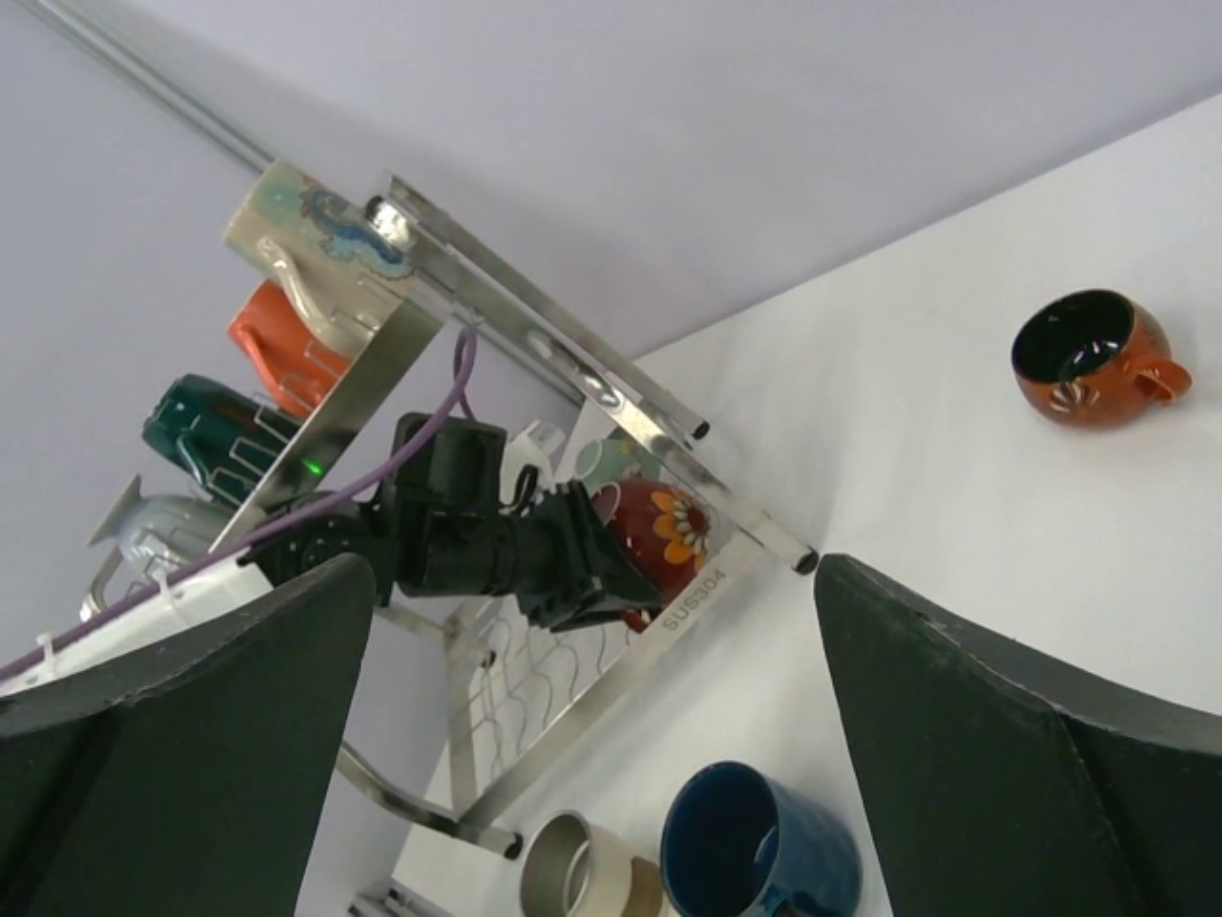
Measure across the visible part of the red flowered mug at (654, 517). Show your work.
Actual span ≈ 9.7 cm
Opposite edges: (623, 479), (698, 570)
Span in pixels = √((698 − 623)² + (570 − 479)²) = 118 px
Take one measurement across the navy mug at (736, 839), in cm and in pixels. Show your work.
Actual span ≈ 11.3 cm
Opposite edges: (663, 839), (852, 839)
Span in pixels = 852 − 663 = 189 px
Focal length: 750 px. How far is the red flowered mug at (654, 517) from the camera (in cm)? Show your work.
Depth = focal length × actual span / span in pixels = 750 × 9.7 / 118 = 61.7 cm
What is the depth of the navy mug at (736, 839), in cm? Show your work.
Depth = focal length × actual span / span in pixels = 750 × 11.3 / 189 = 44.8 cm
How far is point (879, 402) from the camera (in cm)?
64.2
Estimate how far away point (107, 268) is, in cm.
80.3
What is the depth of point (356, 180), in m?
0.93
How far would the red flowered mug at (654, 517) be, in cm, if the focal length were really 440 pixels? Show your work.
Depth = focal length × actual span / span in pixels = 440 × 9.7 / 118 = 36.2 cm
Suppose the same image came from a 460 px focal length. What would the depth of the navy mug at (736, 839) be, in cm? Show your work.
Depth = focal length × actual span / span in pixels = 460 × 11.3 / 189 = 27.5 cm
